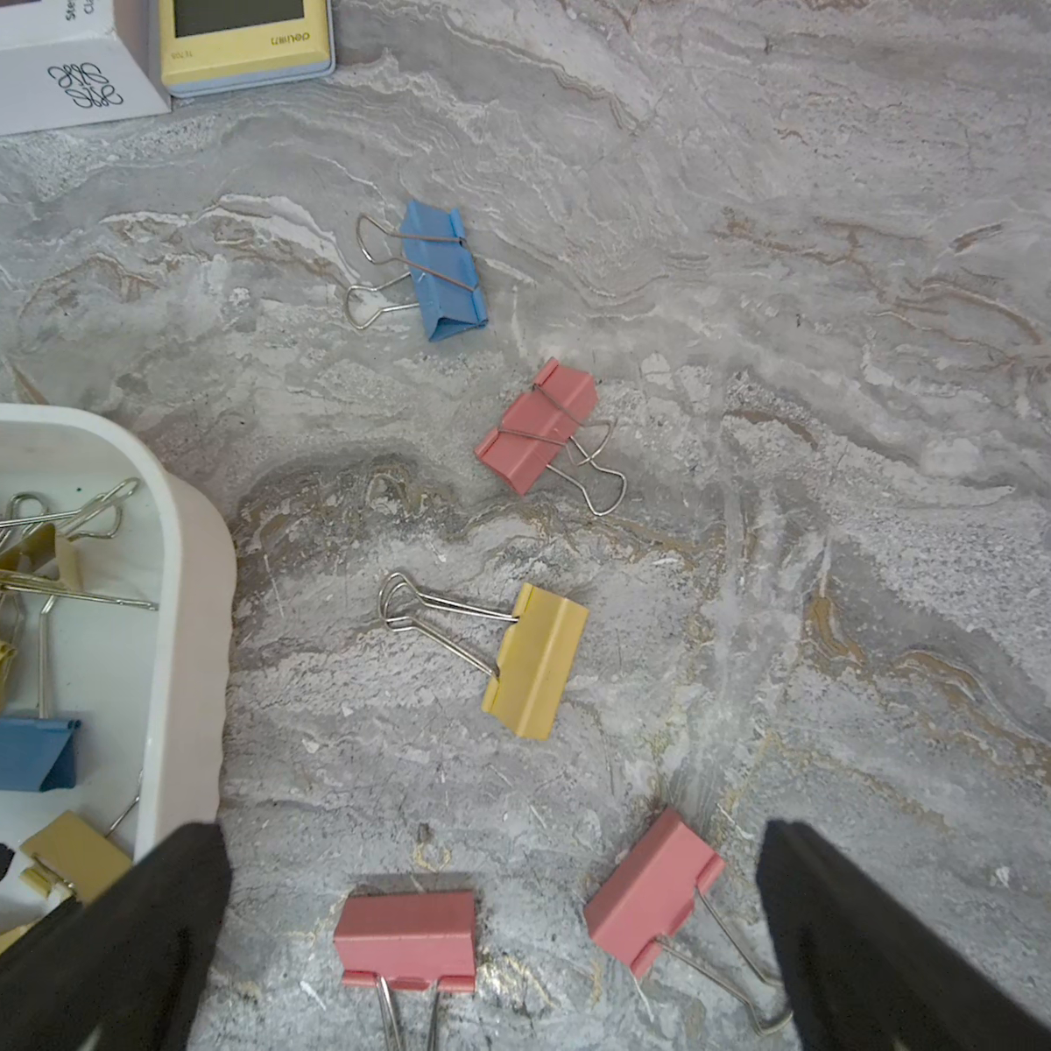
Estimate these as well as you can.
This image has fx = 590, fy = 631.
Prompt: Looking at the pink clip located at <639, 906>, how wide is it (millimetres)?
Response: 30 mm

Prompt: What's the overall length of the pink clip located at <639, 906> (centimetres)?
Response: 5.1 cm

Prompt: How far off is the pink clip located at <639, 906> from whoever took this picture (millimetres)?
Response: 215 mm

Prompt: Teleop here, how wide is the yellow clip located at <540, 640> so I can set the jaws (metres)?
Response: 0.030 m

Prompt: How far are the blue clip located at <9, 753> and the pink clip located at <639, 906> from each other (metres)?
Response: 0.250 m

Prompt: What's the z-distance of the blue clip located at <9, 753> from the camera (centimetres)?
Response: 23.2 cm

